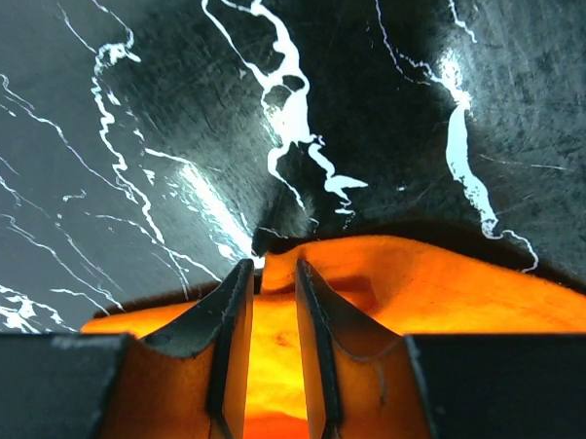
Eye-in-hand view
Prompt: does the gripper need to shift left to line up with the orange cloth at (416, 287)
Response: no

